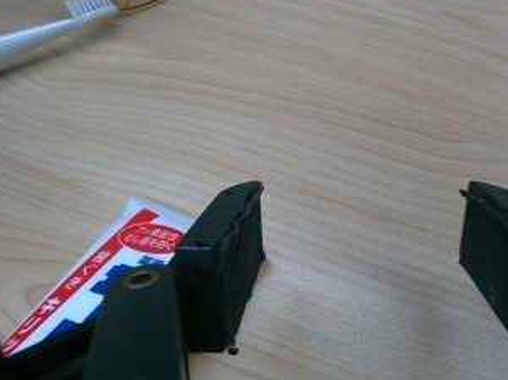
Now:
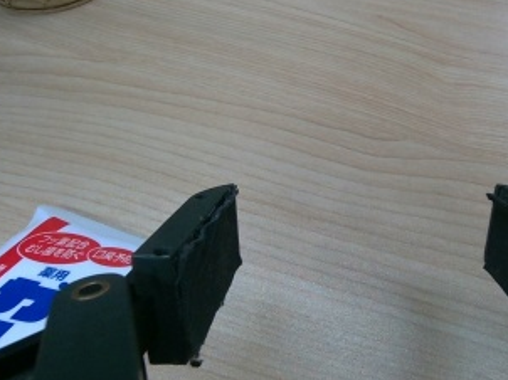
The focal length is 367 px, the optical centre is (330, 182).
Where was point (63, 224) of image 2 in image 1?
[153, 216]
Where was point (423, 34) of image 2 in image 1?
[490, 31]
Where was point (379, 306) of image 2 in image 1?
[449, 309]
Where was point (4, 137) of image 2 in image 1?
[95, 131]
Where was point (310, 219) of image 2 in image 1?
[379, 219]
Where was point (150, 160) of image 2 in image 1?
[225, 156]
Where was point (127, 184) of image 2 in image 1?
[204, 178]
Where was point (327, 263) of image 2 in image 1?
[397, 263]
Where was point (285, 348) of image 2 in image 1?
[358, 344]
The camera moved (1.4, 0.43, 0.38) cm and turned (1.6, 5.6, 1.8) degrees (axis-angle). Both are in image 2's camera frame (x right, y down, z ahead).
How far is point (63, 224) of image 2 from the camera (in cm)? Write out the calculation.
Same point in image 1: (153, 216)
Lens distortion: small
With the camera's turn undone = (153, 216) rotated by (-1.6, -5.6, -1.8) degrees = (107, 235)
Shift in x = 107 - 63 = 44 px
Pixels from centre = 107 - 330 = -223 px
Depth = (focal length * move right - pixels from centre * move ahead) / shift = (367 * 1.4 - (-223) * 0.38) / 44 = (513.8 - (-84.74)) / 44 = 598.54 / 44 = 13.6 cm
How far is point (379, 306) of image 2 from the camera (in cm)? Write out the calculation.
Same point in image 1: (449, 309)
Lens distortion: small
With the camera's turn undone = (449, 309) rotated by (-1.6, -5.6, -1.8) degrees = (415, 314)
Shift in x = 415 - 379 = 36 px
Pixels from centre = 415 - 330 = 85 px
Depth = (focal length * move right - pixels from centre * move ahead) / shift = (367 * 1.4 - 85 * 0.38) / 36 = (513.8 - 32.3) / 36 = 481.5 / 36 = 13.4 cm
